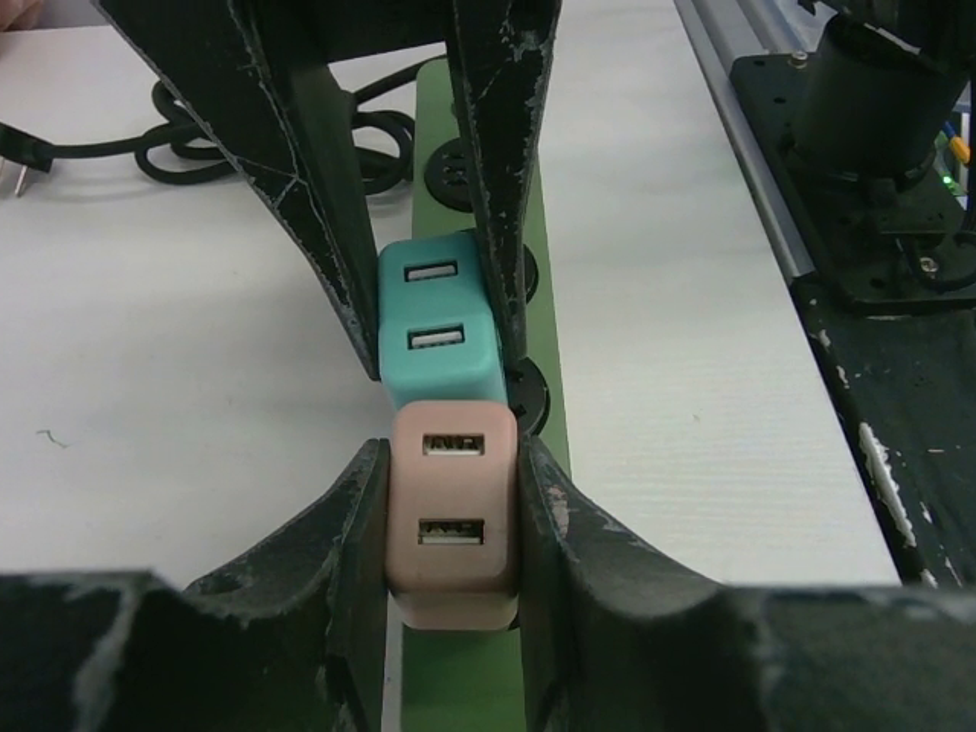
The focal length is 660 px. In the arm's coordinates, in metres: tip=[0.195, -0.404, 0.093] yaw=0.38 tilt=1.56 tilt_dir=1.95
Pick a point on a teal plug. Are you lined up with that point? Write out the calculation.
Teal plug: pixel (438, 339)
Going straight down, the gripper lands at: (456, 450)
Offset right in the image ≈ -0.001 m
Offset up in the image ≈ 0.013 m
Image right, in the arm's axes = (cos(yaw), sin(yaw)) = (cos(0.38), sin(0.38)) = (0.929, 0.371)
Image up, in the arm's axes = (-sin(yaw), cos(yaw)) = (-0.371, 0.929)
Move = offset right × image right + offset up × image up = -0.001 × (0.929, 0.371) + 0.013 × (-0.371, 0.929) = (-0.006, 0.012) m
Target = tip + move = (0.195, -0.404) + (-0.006, 0.012) = (0.189, -0.392) m
Length of the move = √((-0.006)² + 0.012²) = 0.013 m
Lined up (within 0.02 m)? 0.013 < 0.02, so yes
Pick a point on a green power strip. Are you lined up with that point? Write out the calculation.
Green power strip: pixel (479, 664)
Going straight down, the gripper lands at: (456, 450)
Offset right in the image ≈ 0.001 m
Offset up in the image ≈ -0.037 m
Image right, in the arm's axes = (cos(yaw), sin(yaw)) = (cos(0.38), sin(0.38)) = (0.929, 0.371)
Image up, in the arm's axes = (-sin(yaw), cos(yaw)) = (-0.371, 0.929)
Move = offset right × image right + offset up × image up = 0.001 × (0.929, 0.371) + (-0.037) × (-0.371, 0.929) = (0.015, -0.034) m
Target = tip + move = (0.195, -0.404) + (0.015, -0.034) = (0.210, -0.438) m
Length of the move = √(0.015² + (-0.034)²) = 0.037 m
Lined up (within 0.02 m)? 0.037 ≥ 0.02, so no
